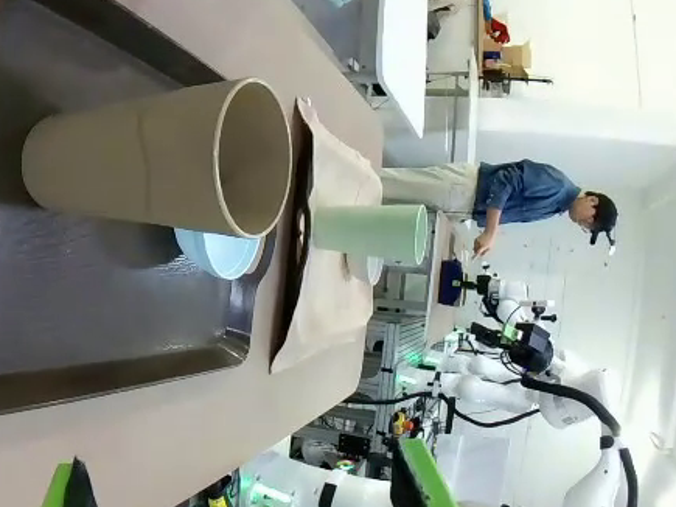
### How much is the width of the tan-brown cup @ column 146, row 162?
71 mm, roughly.

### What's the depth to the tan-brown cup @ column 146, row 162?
277 mm, roughly.

